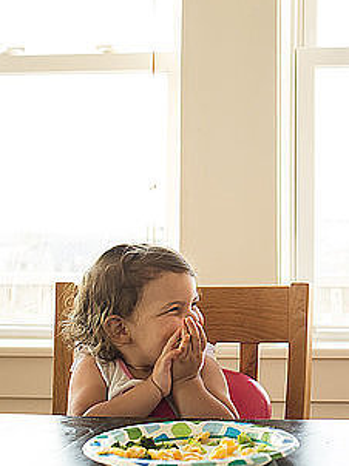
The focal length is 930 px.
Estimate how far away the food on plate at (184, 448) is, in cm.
107.7
